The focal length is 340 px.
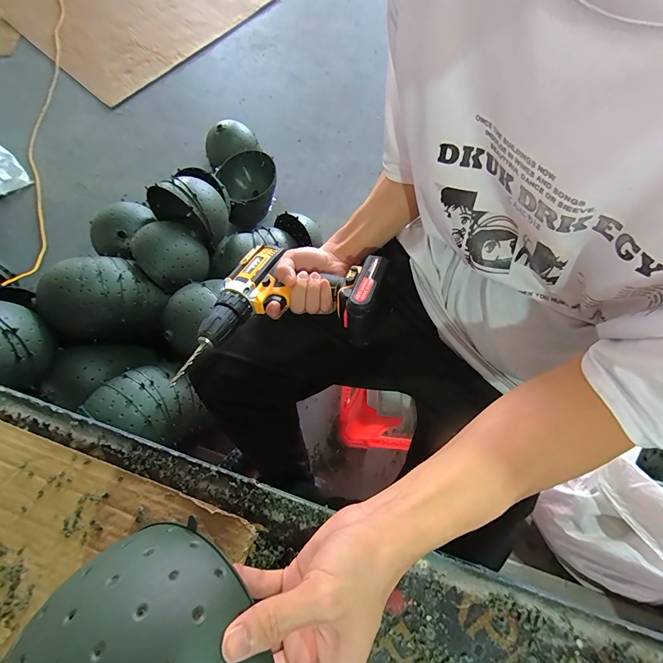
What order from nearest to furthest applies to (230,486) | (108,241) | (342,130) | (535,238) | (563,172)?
(563,172), (535,238), (230,486), (108,241), (342,130)

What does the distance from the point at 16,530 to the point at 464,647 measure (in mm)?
441

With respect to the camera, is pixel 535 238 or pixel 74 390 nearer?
pixel 535 238

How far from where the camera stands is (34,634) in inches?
7.96

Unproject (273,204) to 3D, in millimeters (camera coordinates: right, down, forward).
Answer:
(-222, -484, 1305)

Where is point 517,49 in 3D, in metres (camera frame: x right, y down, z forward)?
(0.121, -0.184, 0.223)

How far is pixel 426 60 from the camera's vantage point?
0.294 meters

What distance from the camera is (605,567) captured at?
0.752 metres

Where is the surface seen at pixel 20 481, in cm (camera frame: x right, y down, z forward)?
(-32.8, 15.8, 36.0)

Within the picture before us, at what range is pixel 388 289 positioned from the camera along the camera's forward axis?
0.471m

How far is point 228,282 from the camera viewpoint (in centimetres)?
45.0

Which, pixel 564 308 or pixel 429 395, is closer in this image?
pixel 564 308

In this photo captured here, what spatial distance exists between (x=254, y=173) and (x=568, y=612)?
1.409 metres

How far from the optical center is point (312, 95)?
1.610 m

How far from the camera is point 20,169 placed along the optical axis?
1.800 metres

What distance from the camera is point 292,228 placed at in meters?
1.233

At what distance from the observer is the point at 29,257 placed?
167.2 centimetres

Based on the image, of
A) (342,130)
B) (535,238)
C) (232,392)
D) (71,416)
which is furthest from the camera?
(342,130)

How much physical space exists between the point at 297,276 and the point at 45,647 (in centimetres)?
37.9

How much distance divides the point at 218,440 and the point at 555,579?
0.932 meters

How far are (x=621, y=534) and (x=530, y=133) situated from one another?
889mm

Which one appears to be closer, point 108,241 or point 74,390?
point 74,390

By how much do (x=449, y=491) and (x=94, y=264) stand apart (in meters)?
0.959
